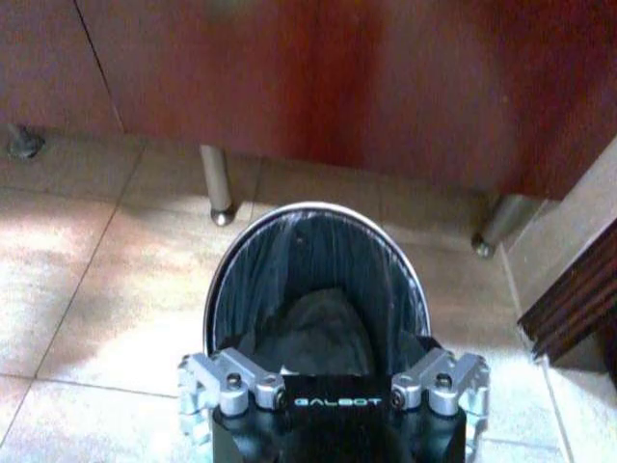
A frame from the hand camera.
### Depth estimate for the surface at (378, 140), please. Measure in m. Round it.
0.48 metres

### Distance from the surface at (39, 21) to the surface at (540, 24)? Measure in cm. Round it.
62 centimetres

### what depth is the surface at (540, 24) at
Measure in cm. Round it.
37 centimetres

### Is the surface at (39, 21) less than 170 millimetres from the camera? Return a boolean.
false

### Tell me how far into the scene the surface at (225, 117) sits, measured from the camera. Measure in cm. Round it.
47 centimetres

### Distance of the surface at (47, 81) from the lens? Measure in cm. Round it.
45 centimetres

